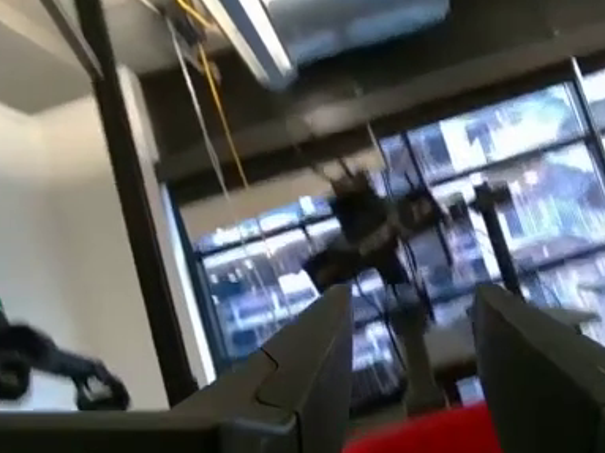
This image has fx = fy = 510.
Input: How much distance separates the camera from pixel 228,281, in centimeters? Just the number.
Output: 421.5
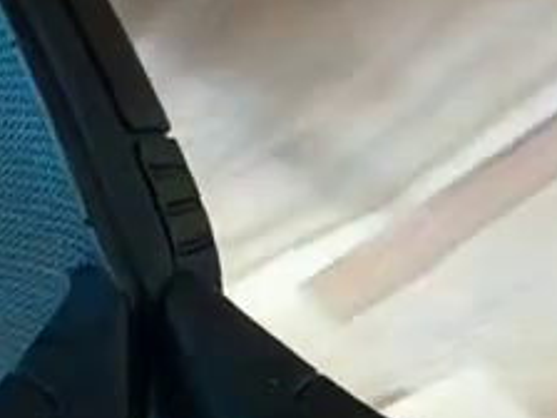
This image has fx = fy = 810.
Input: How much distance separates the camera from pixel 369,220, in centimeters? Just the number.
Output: 20.9
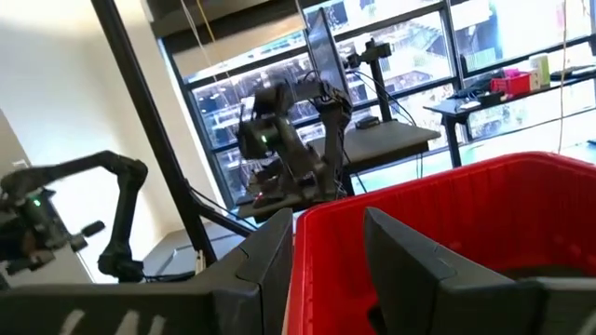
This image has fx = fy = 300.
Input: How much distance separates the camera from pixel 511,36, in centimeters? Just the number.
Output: 352.9
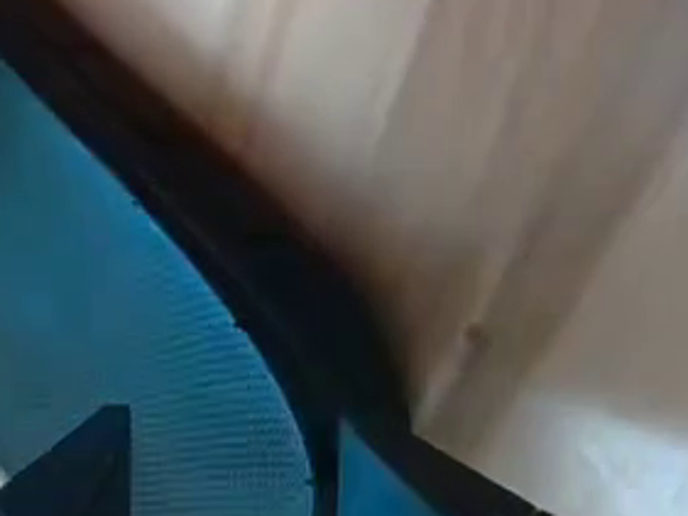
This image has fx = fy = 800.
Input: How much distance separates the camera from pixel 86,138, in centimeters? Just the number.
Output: 12.8
